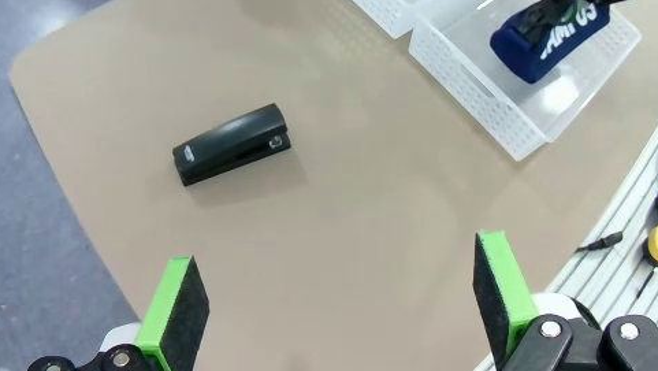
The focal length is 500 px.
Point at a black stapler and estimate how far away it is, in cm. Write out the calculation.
Position in the image: (253, 136)
Edge pixels: (175, 164), (284, 124)
Size in the image = √((284 - 175)² + (164 - 124)²) = 116 px
Real size ≈ 11.4 cm
Distance from the camera = focal length × real size / size in the image = 500 × 11.4 / 116 = 49.1 cm
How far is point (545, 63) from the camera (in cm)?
52.6
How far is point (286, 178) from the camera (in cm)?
51.0
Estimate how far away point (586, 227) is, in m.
0.508
